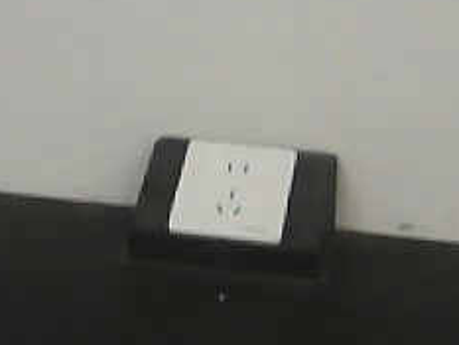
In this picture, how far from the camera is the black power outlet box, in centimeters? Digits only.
73
